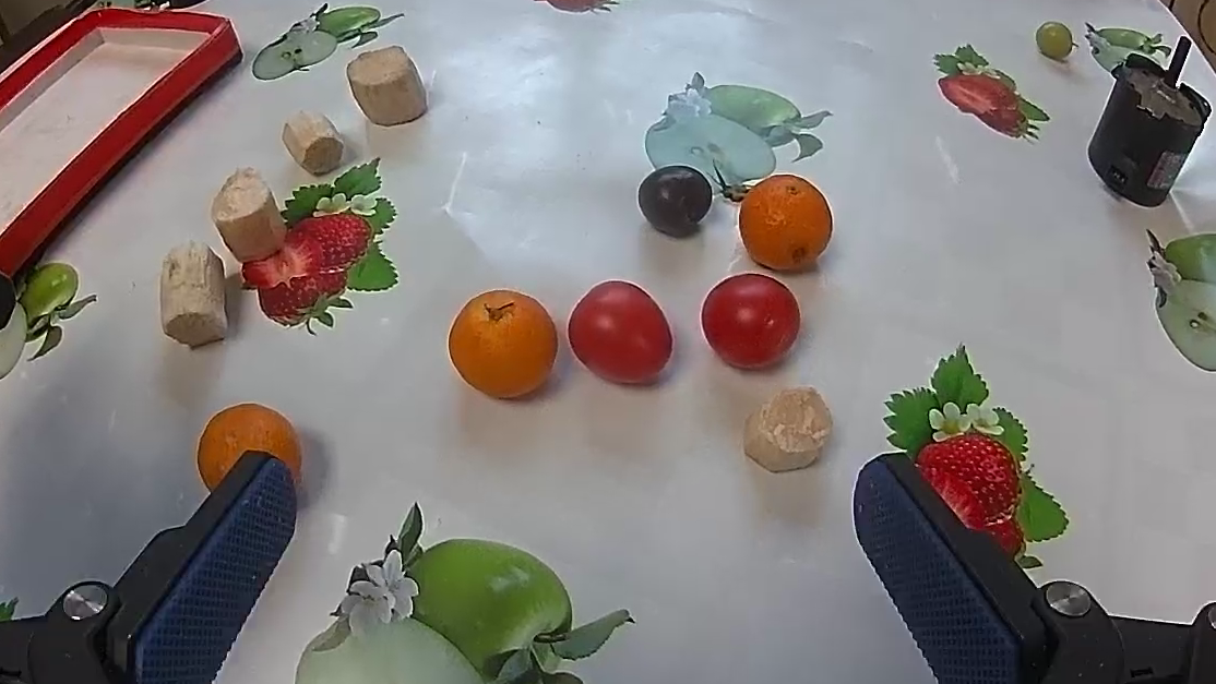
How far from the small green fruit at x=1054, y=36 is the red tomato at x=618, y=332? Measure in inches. 15.5 inches
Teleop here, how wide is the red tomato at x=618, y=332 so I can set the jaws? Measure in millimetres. 34 millimetres
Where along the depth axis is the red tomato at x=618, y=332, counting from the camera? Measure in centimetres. 21.1 centimetres
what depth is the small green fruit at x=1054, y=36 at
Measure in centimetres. 35.7 centimetres
